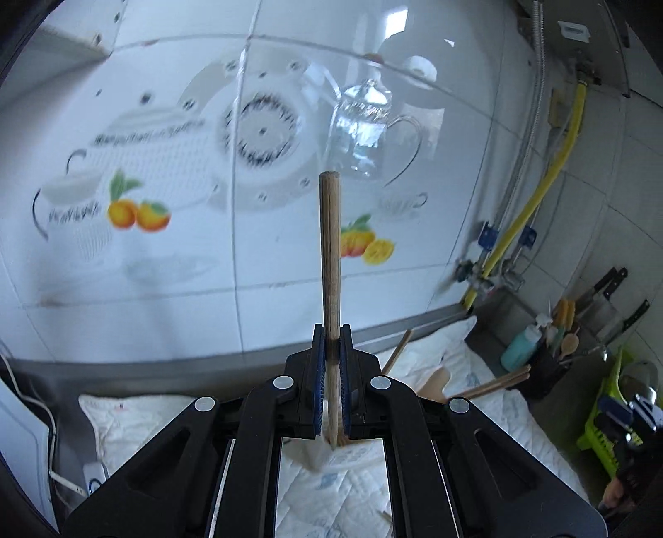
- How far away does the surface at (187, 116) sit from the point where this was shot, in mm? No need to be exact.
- 152 mm.
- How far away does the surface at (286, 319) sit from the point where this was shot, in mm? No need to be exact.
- 319 mm.
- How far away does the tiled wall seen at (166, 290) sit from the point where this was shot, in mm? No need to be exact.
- 226 mm.
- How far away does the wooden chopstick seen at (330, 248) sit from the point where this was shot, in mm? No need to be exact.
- 89 mm.
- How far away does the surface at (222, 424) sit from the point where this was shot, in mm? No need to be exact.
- 62 mm.
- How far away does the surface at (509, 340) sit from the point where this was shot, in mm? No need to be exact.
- 548 mm.
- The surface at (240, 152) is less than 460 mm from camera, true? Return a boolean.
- True
